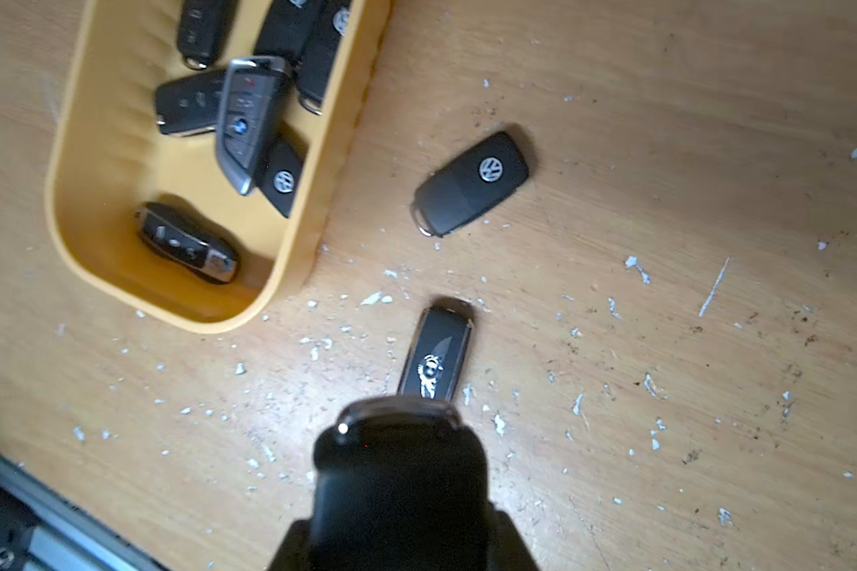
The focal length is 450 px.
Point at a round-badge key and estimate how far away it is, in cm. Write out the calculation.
Position in the image: (472, 183)
Edges: (415, 221), (521, 151)
Size in pixels = √((521 − 415)² + (221 − 151)²) = 127 px
True size ≈ 6.8 cm
Distance = focal length × true size ÷ size in pixels = 450 × 6.8 ÷ 127 = 24.1 cm
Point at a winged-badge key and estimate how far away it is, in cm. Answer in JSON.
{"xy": [435, 357], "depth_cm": 25.9}
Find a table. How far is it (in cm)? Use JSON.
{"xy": [707, 373], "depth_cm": 24.0}
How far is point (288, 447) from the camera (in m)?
0.305
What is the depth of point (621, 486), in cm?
25.2
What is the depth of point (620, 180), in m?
0.249
